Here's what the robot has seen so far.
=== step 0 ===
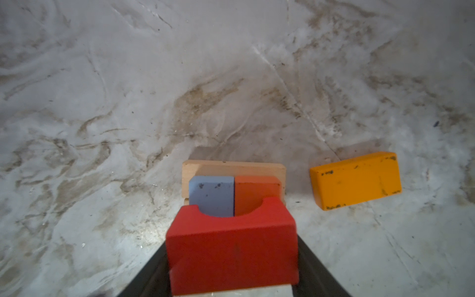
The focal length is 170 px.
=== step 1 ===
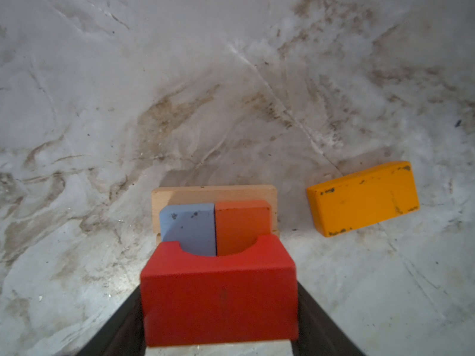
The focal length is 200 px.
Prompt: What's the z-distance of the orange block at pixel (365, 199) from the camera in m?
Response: 0.127

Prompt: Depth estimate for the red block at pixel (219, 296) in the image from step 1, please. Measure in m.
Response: 0.075

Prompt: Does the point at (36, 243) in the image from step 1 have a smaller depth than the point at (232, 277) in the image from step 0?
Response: nope

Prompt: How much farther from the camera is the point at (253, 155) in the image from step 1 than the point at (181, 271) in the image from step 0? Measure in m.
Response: 0.057

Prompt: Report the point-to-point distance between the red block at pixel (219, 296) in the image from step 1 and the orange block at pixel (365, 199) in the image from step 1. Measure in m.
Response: 0.101

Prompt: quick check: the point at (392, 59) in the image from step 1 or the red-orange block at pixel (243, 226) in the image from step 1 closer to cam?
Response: red-orange block at pixel (243, 226) in the image from step 1

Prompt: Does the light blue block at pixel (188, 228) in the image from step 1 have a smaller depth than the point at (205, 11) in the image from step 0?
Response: yep

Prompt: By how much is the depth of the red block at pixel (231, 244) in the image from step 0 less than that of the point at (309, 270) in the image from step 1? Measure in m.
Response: 0.069

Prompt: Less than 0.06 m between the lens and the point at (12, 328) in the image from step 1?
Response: nope

